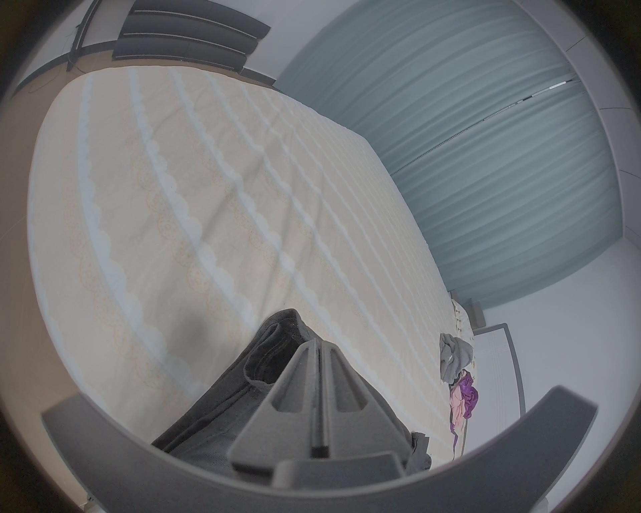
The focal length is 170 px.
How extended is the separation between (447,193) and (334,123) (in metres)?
1.13

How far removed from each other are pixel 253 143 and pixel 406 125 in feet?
4.85

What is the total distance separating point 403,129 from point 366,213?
128.6 centimetres

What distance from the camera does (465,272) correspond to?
1.37 m

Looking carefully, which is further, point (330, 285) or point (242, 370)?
point (330, 285)

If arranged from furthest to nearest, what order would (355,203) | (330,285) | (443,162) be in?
1. (443,162)
2. (355,203)
3. (330,285)

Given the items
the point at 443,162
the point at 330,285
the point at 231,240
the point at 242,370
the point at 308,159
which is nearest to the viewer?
the point at 242,370

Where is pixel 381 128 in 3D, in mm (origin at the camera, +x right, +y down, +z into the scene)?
(522, -1081, 1209)

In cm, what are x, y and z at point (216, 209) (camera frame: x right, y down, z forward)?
(-10.6, -4.9, 16.0)

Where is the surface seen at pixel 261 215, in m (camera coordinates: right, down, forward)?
(-0.070, -0.050, 0.201)

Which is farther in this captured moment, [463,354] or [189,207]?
[463,354]

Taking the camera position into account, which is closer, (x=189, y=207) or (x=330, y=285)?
(x=189, y=207)

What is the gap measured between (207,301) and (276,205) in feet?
0.49

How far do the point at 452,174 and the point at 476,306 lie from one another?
1.35 m

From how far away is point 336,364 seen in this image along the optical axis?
0.235ft

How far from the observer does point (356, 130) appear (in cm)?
131.0

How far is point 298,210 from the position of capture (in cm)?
25.3

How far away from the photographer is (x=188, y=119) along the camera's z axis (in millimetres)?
159

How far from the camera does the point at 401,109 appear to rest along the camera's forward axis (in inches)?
41.62

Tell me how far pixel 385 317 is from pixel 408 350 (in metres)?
0.13

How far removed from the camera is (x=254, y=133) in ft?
0.80

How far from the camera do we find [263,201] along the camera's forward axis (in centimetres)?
21.1

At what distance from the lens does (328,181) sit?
36.2 cm
